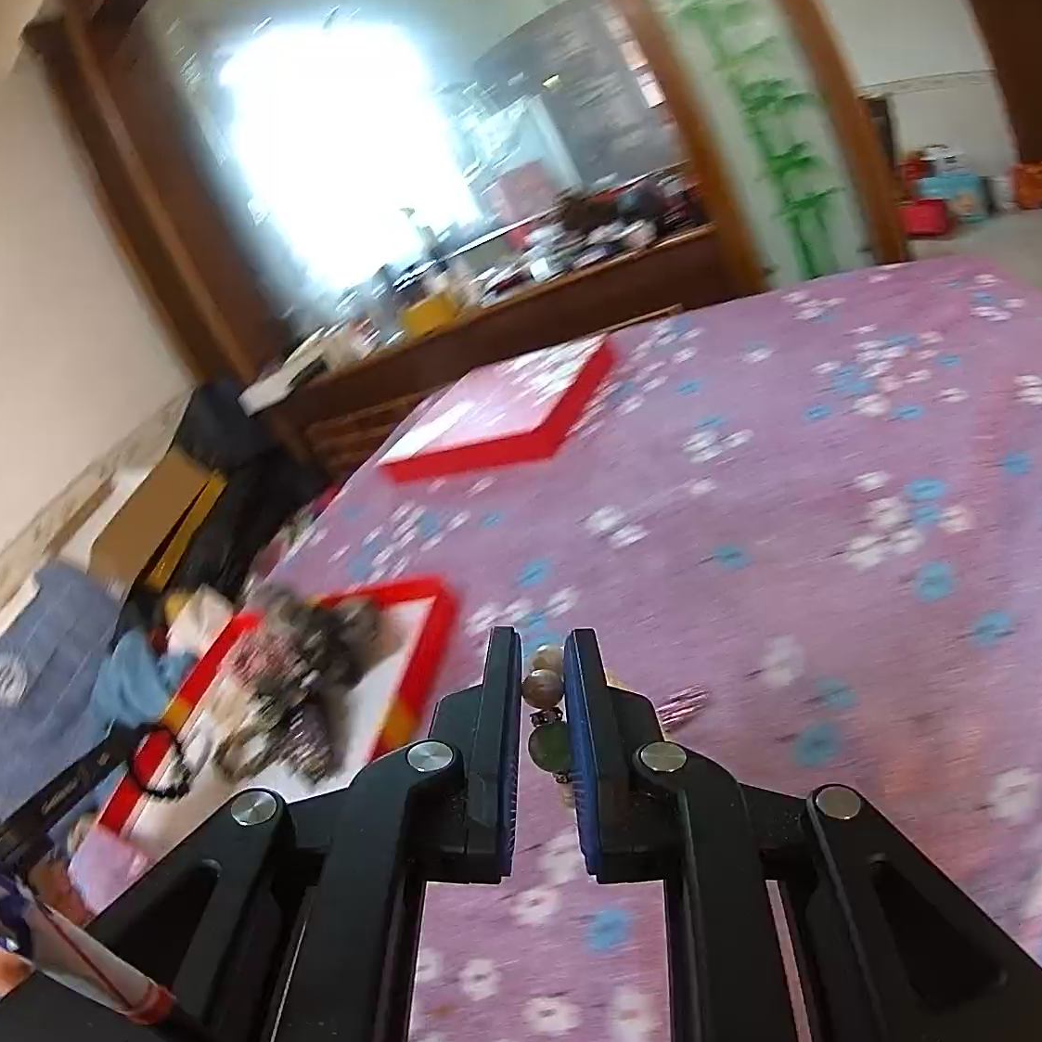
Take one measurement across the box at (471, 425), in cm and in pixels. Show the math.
True size ≈ 27.3 cm
Edges: (383, 452), (596, 388)
Size in pixels = √((596 - 383)² + (452 - 388)²) = 222 px
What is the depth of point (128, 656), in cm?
95.4
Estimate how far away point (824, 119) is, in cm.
71.5
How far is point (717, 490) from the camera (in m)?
0.405
